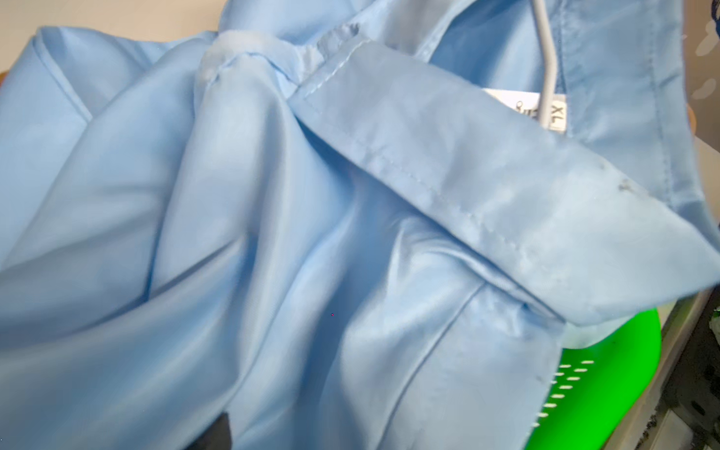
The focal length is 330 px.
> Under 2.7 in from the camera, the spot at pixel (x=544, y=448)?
no
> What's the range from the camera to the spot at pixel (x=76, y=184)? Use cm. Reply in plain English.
The spot at pixel (x=76, y=184) lies at roughly 11 cm from the camera.
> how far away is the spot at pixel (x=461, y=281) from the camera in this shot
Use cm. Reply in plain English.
The camera sees the spot at pixel (x=461, y=281) at a depth of 8 cm.
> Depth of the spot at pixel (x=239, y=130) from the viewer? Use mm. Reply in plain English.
In this image, the depth of the spot at pixel (x=239, y=130) is roughly 104 mm.
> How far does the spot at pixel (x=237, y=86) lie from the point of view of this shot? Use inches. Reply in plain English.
The depth of the spot at pixel (x=237, y=86) is 4 in.
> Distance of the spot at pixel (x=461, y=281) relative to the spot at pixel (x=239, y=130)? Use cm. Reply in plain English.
In the real scene, the spot at pixel (x=239, y=130) and the spot at pixel (x=461, y=281) are separated by 8 cm, point to point.
